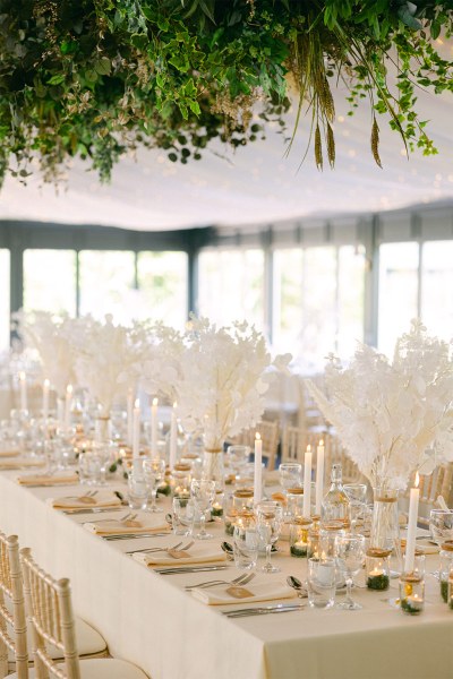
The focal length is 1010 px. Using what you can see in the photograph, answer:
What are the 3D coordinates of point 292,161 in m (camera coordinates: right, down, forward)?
(0.52, -1.39, 7.92)

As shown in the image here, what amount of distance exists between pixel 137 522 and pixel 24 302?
11.6m

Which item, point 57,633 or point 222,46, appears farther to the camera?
point 222,46

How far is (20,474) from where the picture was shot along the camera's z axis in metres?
5.01

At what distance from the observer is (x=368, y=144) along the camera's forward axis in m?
6.46

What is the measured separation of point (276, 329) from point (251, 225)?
5.23 feet

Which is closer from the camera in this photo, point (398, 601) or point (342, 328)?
point (398, 601)

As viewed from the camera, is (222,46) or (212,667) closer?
(212,667)

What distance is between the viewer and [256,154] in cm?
772

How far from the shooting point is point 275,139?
704cm

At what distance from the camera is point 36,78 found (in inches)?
164

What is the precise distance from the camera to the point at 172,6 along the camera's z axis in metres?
3.22

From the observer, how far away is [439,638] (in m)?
2.74

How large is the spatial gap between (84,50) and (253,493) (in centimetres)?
181

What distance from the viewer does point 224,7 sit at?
3.33 meters

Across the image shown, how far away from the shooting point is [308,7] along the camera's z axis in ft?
11.1

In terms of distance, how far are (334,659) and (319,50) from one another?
197 centimetres

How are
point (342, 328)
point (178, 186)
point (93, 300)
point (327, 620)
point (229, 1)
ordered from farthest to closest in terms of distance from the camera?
point (93, 300), point (342, 328), point (178, 186), point (229, 1), point (327, 620)

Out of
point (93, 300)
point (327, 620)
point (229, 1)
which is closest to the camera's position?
point (327, 620)

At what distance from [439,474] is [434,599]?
2081 mm

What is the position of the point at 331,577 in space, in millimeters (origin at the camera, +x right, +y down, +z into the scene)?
(294, 668, 2842)

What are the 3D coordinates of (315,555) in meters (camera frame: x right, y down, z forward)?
(0.27, 0.65, 3.04)

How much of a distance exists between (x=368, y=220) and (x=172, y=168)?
3954 mm
